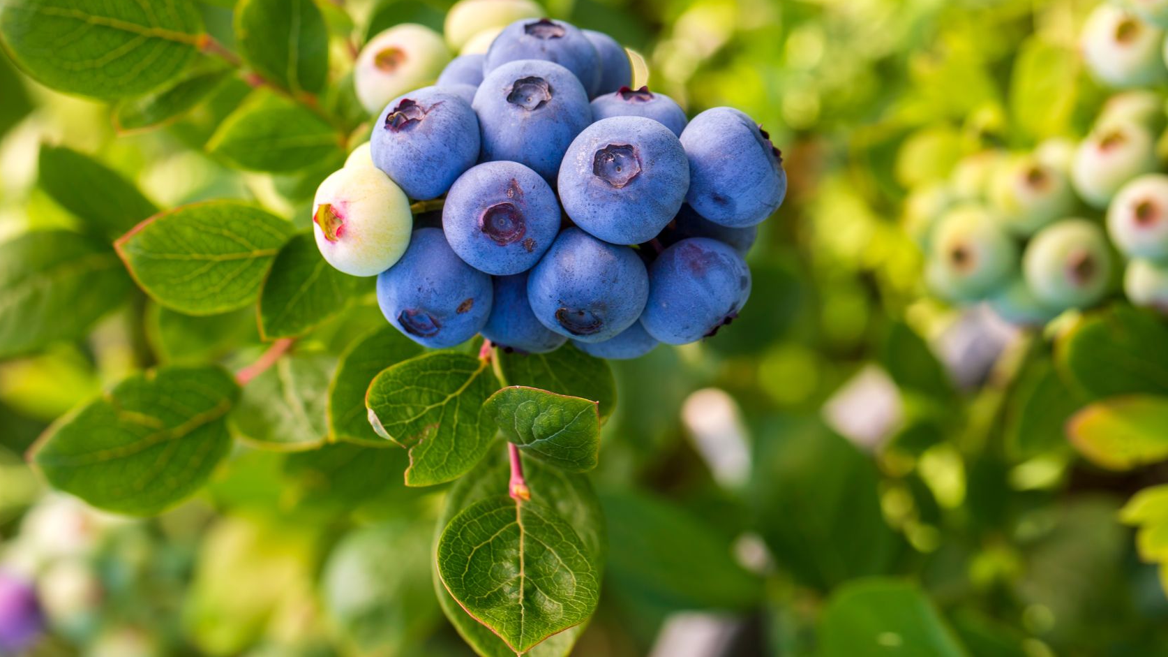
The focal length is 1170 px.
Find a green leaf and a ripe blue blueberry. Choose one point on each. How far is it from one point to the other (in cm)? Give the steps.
Green leaf: pixel (94, 19), depth ≈ 16.9 cm
Ripe blue blueberry: pixel (624, 179), depth ≈ 13.2 cm
Offset in the image plane ≈ 7.7 cm
Depth offset = 16.9 - 13.2 = 3.7 cm
Total distance = √(offset in the image plane² + depth offset²) = √(7.7² + 3.7²) = 8.5 cm
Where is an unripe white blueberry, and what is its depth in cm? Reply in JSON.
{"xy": [361, 221], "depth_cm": 13.6}
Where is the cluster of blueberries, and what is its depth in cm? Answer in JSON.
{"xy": [550, 201], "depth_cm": 13.8}
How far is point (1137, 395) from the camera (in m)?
0.213
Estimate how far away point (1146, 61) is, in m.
0.207
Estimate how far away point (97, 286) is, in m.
0.201
